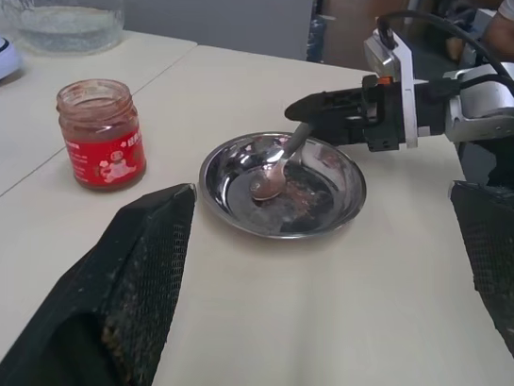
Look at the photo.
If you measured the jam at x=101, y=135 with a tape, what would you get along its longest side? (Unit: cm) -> 8.9 cm
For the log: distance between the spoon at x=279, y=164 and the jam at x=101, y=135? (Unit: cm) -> 14.9 cm
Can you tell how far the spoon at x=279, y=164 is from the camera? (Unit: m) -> 0.345 m
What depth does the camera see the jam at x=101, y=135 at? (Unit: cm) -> 27.5 cm
